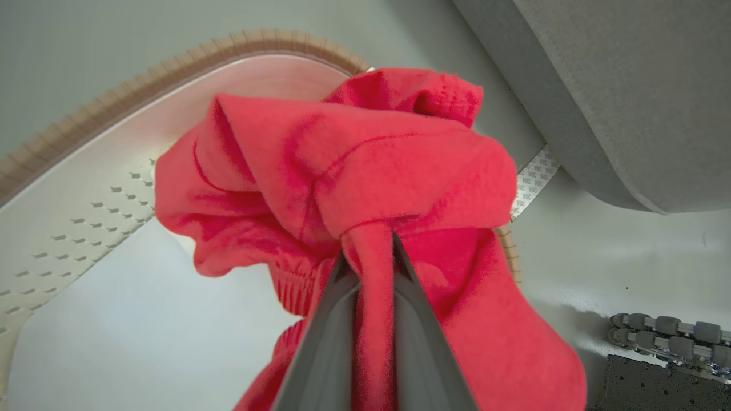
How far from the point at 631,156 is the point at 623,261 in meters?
0.246

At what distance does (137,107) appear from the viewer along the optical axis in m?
0.115

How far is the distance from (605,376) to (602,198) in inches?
9.79

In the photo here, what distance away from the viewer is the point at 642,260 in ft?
1.376

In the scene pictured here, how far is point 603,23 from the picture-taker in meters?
0.212

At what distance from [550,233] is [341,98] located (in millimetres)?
370

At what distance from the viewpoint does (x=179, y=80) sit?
12.0 centimetres

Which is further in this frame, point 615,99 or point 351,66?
point 615,99

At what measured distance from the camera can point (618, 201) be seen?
31.0cm

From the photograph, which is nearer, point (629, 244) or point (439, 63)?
point (439, 63)

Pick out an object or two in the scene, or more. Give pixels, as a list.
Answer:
- basket [68, 240]

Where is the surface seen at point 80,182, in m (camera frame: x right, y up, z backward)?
(-0.127, 0.007, -0.120)

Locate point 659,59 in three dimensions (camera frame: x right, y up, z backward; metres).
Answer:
(0.228, 0.107, -0.199)

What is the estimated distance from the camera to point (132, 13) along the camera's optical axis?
0.808 feet

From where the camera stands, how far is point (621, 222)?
0.414 m

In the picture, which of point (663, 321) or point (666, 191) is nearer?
point (666, 191)

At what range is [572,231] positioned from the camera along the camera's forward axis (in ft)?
1.257

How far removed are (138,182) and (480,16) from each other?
348 millimetres
